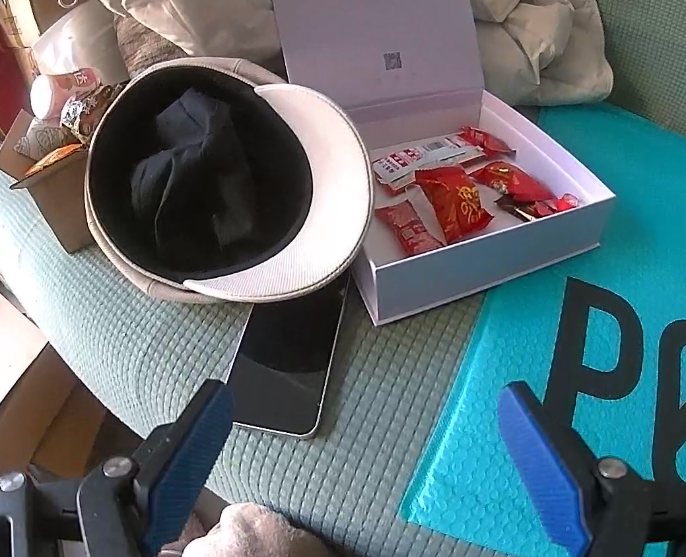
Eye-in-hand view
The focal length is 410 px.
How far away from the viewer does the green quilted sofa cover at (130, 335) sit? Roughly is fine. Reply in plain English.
Somewhere near 299 mm.
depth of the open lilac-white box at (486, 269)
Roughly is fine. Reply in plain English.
Roughly 274 mm.
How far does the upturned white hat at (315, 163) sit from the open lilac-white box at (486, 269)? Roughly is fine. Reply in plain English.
That's roughly 141 mm.
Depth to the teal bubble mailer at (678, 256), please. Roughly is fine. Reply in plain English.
295 mm or so.
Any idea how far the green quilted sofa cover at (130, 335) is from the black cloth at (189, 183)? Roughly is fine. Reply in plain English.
I'd say 132 mm.
